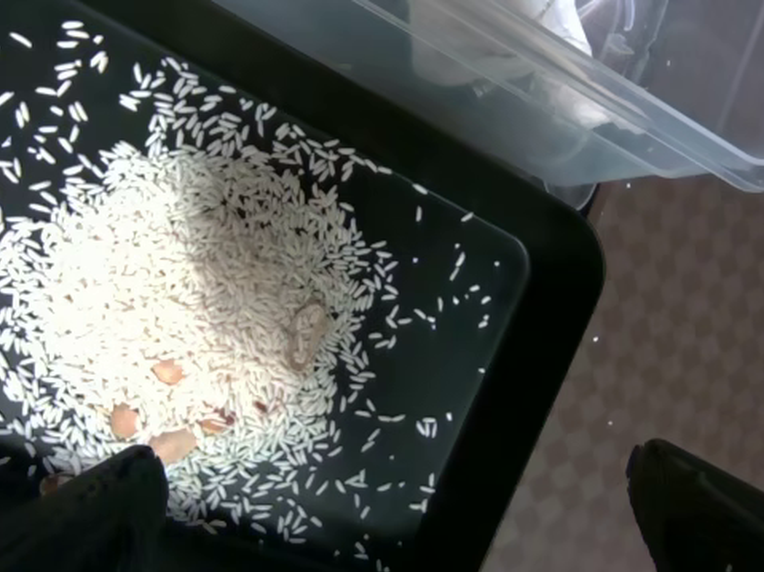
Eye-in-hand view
- gripper lateral delta to the black tray at (x=295, y=85) (cm; positive means right): -4
- up/down move to align with the black tray at (x=295, y=85) (tool frame) (cm; count down as positive): -6
